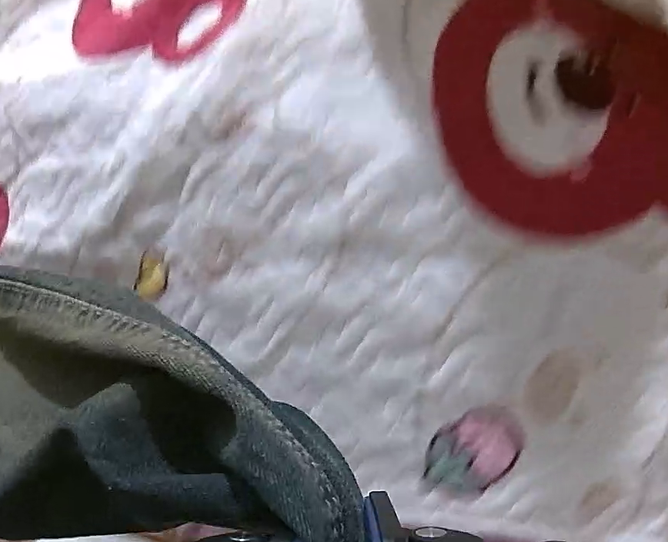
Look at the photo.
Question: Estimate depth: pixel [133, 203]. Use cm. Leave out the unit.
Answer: 45.4

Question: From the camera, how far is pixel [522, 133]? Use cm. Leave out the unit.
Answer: 36.6

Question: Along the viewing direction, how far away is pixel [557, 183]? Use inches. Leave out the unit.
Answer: 14.2

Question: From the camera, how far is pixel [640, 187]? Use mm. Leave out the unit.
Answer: 343

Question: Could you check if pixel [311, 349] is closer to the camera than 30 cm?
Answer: No

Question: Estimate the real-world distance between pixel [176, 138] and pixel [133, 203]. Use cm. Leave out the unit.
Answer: 6.5

